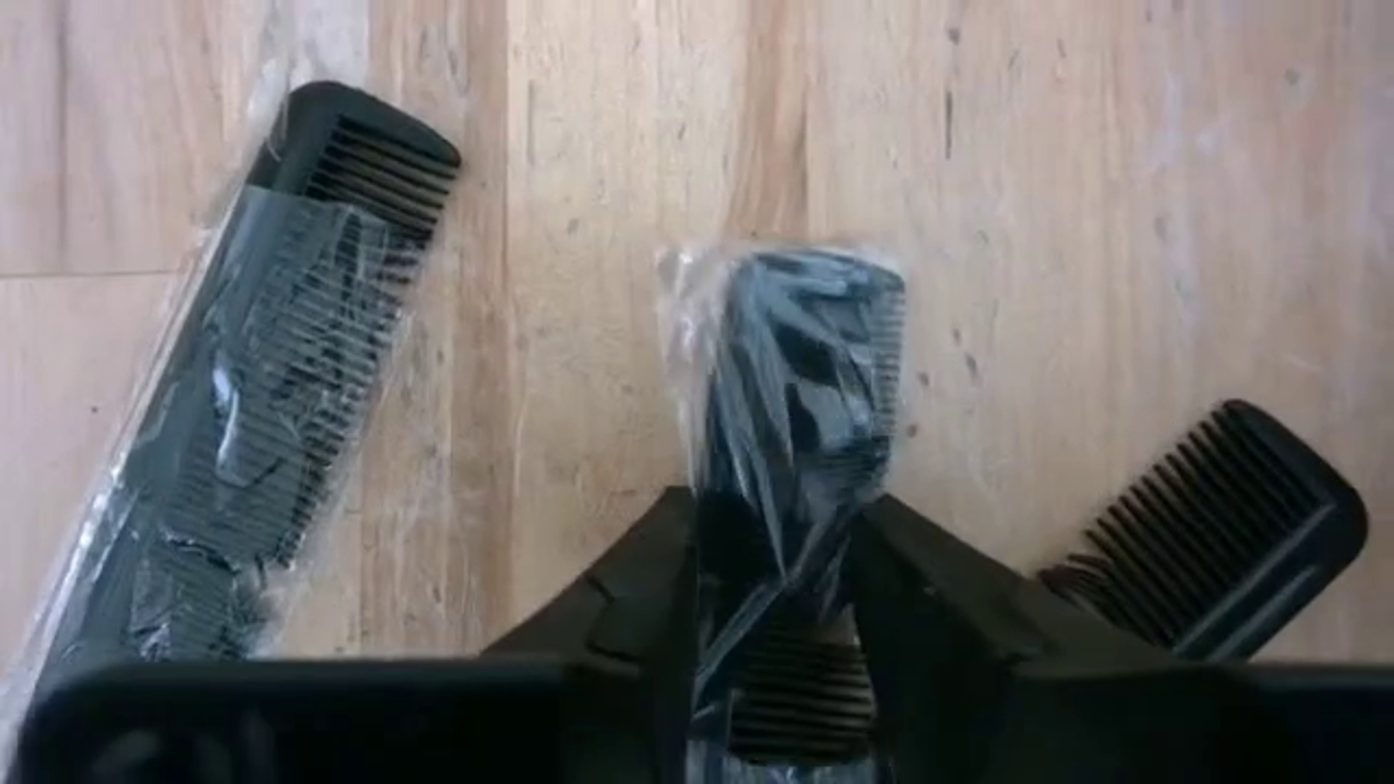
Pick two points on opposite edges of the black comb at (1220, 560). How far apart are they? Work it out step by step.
Physical size ≈ 3.1 cm
Edge pixels: (1142, 478), (1282, 625)
Size in pixels = √((1282 − 1142)² + (625 − 478)²) = 203 px
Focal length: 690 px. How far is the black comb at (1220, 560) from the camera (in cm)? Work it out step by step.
Distance = focal length × physical size ÷ size in pixels = 690 × 3.1 ÷ 203 = 10.5 cm
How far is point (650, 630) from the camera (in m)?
0.06
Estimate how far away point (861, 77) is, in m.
0.11
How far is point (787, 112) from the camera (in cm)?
10.8
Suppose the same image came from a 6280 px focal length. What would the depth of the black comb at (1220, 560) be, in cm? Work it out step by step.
Distance = focal length × physical size ÷ size in pixels = 6280 × 3.1 ÷ 203 = 95.9 cm
